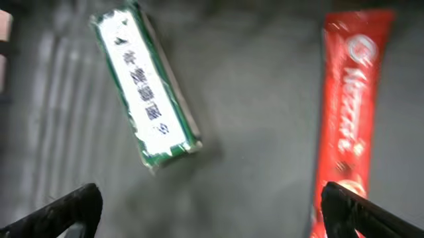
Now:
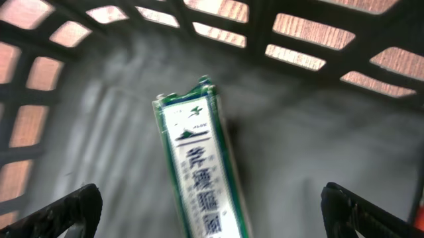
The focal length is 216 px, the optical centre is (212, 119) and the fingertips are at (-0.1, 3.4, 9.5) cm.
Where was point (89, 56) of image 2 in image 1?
[38, 10]
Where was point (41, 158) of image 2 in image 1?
[9, 108]
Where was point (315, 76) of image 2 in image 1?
out of view
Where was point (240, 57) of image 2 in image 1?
out of view
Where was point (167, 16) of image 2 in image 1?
out of view
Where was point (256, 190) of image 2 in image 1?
[193, 90]
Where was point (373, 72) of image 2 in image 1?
out of view
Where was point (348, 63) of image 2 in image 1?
out of view
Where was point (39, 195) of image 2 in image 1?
[14, 144]
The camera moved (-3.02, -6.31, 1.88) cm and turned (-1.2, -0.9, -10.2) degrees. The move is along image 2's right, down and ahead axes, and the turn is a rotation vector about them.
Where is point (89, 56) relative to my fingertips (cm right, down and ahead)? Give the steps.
In image 1: (38, 10)
Lens distortion: small
Without the rotation = (38, 10) rotated by (1.2, 0.9, 10.2) degrees = (64, -23)
Shift in y = -23 - 56 = -79 px
Pixels from centre = -23 - 119 = -142 px
Depth = (focal length * move down - pixels from centre * move ahead) / shift = (216 * (-6.31) - (-142) * 1.88) / (-79) = (-1362.96 - (-266.96)) / (-79) = -1096 / (-79) = 13.9 cm
Right of the camera ≈ -8.1 cm
Down from the camera ≈ -4.1 cm
Offset = (right, down, depth) - fingertips = (-8.1, -4.1, 13.9) - (-0.1, 3.4, 9.5) = (-8.0, -7.5, 4.4) cm
Between the fingers? no
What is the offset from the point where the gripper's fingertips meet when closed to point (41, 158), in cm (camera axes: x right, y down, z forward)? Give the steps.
In image 1: (9, 108)
Lens distortion: small
Without the rotation = (9, 108) rotated by (1.2, 0.9, 10.2) degrees = (20, 69)
Shift in y = 69 - 158 = -89 px
Pixels from centre = 69 - 119 = -50 px
Depth = (focal length * move down - pixels from centre * move ahead) / shift = (216 * (-6.31) - (-50) * 1.88) / (-89) = (-1362.96 - (-94)) / (-89) = -1268.96 / (-89) = 14.3 cm
Right of the camera ≈ -11.5 cm
Down from the camera ≈ 2.6 cm
Offset = (right, down, depth) - fingertips = (-11.5, 2.6, 14.3) - (-0.1, 3.4, 9.5) = (-11.4, -0.8, 4.8) cm
Between the fingers? no
